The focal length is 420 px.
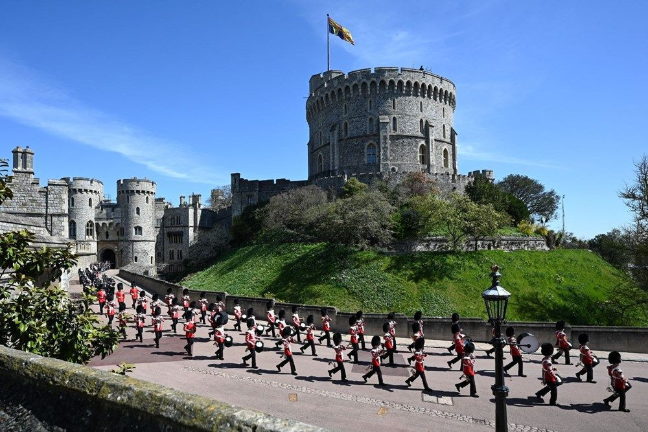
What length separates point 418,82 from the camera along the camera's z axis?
188 feet

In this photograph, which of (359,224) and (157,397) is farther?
(359,224)

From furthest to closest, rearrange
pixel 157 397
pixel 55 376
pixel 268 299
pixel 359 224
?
pixel 359 224 → pixel 268 299 → pixel 55 376 → pixel 157 397

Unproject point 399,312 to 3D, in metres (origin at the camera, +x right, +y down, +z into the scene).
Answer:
(4.73, 6.05, 26.25)

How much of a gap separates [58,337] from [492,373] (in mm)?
11959

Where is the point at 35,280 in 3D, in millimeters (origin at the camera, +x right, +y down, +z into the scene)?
(-5460, 1225, 7918)

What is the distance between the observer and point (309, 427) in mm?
2869

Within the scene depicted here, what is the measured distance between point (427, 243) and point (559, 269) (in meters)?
10.2

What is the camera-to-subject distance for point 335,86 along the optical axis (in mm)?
59062

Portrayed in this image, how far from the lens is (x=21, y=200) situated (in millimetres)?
17719

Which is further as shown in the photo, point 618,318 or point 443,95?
point 443,95

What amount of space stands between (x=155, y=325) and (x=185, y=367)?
131 inches

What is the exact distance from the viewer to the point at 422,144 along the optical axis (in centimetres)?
5741

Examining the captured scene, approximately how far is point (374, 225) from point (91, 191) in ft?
143

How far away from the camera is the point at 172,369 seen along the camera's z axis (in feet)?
43.1

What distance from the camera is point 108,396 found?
381 centimetres

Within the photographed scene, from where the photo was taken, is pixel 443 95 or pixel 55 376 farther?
pixel 443 95

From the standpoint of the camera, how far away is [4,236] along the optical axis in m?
7.27

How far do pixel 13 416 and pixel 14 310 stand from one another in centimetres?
332

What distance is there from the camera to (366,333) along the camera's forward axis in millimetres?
19359

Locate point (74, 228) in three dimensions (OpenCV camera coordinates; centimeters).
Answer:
(-3332, 164, 5584)

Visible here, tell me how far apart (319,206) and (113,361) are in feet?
99.1

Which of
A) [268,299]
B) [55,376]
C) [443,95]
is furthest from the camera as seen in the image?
[443,95]
